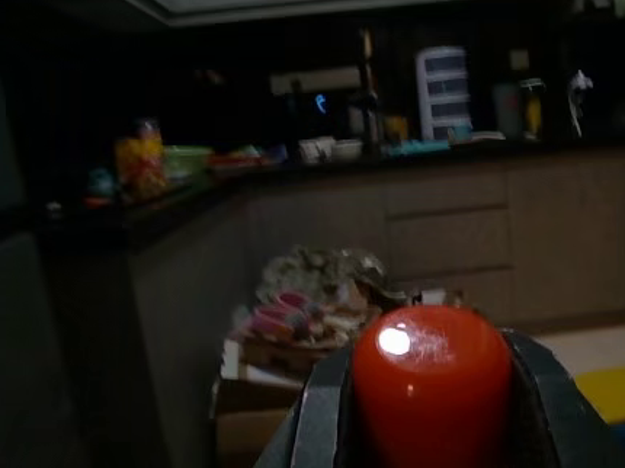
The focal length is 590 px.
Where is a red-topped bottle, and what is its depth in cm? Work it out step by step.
Location: (432, 394)
Opposite edges: (362, 443), (505, 443)
Size in the image = 505 − 362 = 143 px
Real size ≈ 2.1 cm
Distance = focal length × real size ÷ size in the image = 590 × 2.1 ÷ 143 = 8.7 cm
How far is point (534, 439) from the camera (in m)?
0.08
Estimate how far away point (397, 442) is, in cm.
8.4
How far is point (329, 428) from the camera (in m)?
0.08
